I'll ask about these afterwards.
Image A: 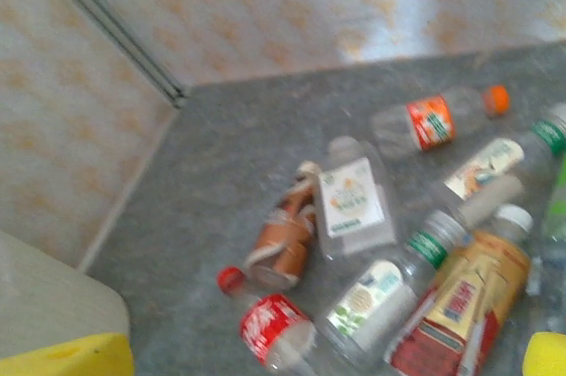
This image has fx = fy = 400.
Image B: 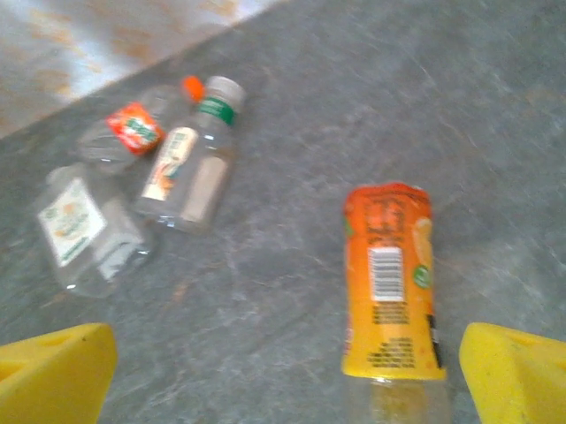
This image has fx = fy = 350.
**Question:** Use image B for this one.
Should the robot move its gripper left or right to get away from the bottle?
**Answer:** right

